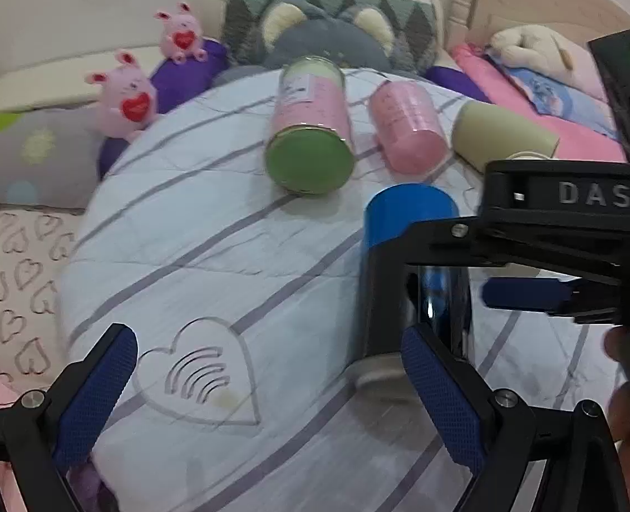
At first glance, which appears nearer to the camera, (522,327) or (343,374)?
(343,374)

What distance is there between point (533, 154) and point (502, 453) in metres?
0.257

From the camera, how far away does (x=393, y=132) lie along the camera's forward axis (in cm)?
26.9

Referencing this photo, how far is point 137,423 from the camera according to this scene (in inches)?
5.65

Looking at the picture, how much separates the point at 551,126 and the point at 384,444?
3.265ft

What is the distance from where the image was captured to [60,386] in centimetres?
6.5

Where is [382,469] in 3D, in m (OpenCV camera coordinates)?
(0.038, 0.109, 0.148)

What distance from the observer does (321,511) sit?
5.22 inches

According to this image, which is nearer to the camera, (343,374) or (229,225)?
(343,374)

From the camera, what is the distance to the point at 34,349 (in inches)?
19.90

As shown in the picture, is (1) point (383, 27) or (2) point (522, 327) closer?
(2) point (522, 327)

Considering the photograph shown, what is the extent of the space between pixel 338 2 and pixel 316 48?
0.212 metres

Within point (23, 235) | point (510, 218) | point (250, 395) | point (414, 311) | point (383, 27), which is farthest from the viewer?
point (383, 27)

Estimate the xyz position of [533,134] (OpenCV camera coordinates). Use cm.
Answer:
(20.4, -10.4, 25.3)

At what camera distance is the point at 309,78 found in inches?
9.99

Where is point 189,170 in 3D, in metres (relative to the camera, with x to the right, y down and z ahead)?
(-0.101, -0.069, 0.260)

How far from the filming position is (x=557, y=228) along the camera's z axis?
0.072m

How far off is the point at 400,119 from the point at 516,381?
217 mm

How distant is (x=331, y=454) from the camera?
5.95 inches

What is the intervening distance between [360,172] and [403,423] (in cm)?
19.9

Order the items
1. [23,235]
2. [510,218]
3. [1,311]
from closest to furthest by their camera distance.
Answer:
1. [510,218]
2. [1,311]
3. [23,235]

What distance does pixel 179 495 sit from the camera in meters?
0.126

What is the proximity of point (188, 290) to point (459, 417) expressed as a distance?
0.546ft
